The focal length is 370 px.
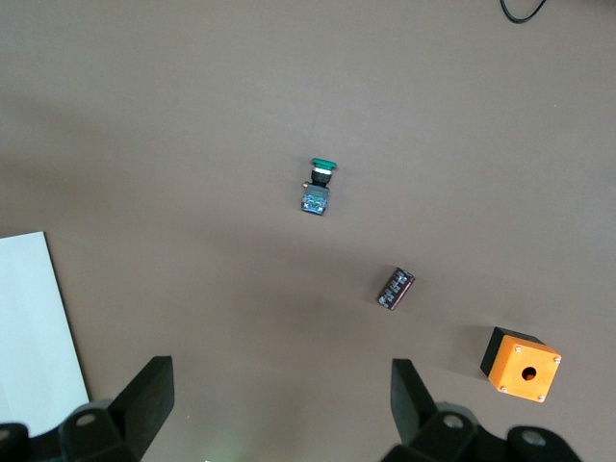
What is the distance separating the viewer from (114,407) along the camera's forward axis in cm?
11.4

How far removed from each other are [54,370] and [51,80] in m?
0.439

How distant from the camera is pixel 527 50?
52.8 cm

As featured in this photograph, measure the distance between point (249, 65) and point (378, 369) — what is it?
0.514 meters

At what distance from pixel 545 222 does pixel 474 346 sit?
0.732 feet

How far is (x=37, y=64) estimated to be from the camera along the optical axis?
55.4 centimetres

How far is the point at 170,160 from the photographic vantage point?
1.867ft

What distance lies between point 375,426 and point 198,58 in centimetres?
65.2

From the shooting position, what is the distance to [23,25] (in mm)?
546

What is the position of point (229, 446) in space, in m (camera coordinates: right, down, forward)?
(-0.140, 0.370, 0.640)

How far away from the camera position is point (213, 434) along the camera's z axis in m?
0.638

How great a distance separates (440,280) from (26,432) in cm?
54.7

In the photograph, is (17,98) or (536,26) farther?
(17,98)

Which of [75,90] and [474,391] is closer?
[75,90]

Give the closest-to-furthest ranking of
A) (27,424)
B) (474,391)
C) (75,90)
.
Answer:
(27,424), (75,90), (474,391)

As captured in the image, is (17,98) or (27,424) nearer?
(27,424)

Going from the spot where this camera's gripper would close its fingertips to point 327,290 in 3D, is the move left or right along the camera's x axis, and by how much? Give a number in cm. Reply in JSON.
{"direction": "right", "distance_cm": 3.8}

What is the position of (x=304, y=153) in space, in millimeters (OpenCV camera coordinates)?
(-9, -119, 561)

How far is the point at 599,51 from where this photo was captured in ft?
1.721

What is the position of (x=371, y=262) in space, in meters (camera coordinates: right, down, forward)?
(0.095, 0.047, 0.583)

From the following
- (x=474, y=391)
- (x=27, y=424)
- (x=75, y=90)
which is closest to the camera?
(x=27, y=424)

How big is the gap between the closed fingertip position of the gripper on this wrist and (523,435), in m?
0.094

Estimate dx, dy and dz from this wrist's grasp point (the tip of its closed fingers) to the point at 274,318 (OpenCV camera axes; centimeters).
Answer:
(-4.7, 7.8, 43.8)

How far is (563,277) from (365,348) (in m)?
0.329

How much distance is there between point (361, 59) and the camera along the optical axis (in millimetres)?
537

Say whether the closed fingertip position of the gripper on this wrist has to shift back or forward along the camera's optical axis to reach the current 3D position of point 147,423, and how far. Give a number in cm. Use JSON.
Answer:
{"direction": "back", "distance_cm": 3.7}

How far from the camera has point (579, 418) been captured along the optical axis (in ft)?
2.002
